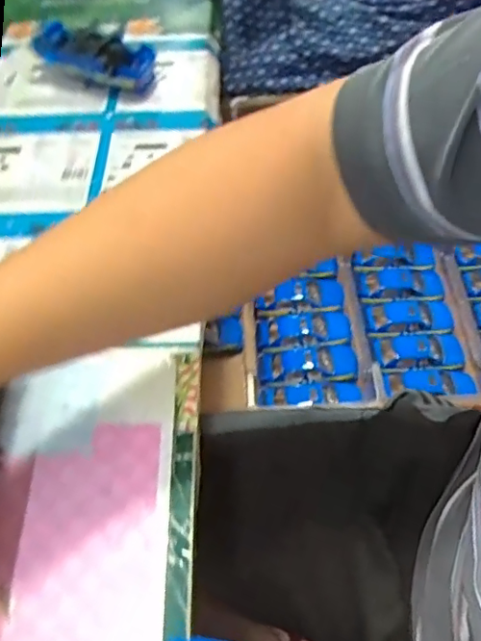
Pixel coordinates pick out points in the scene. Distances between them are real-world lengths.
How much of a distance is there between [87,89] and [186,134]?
152mm

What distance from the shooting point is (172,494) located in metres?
0.354

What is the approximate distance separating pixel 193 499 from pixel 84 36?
559 mm

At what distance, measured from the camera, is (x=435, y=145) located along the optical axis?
24.2 cm

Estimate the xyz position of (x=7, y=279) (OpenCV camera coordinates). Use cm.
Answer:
(-11.4, -2.0, 26.5)

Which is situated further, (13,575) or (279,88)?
(279,88)

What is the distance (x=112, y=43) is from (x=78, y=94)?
0.075m

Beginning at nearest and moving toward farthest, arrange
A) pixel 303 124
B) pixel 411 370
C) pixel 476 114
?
pixel 476 114 → pixel 303 124 → pixel 411 370

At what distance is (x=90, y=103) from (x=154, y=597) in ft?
1.698

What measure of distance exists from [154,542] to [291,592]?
159 mm

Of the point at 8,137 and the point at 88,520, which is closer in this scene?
the point at 88,520

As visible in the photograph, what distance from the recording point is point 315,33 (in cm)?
100.8

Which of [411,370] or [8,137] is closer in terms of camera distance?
[8,137]

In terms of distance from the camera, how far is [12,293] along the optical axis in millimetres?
266

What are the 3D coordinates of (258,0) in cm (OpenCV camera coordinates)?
(3.9, -69.9, 120.2)

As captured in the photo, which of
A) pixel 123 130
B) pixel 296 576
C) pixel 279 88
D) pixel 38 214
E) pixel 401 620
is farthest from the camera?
pixel 279 88

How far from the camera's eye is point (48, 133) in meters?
0.585

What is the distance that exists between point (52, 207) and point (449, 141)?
39.3 centimetres

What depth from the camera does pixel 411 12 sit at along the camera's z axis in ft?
3.104

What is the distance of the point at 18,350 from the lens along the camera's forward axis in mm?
274

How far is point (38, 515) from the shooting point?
1.140 feet

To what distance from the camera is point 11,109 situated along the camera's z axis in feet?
2.093

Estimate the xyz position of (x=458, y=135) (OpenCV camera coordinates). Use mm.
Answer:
(92, -78, 232)
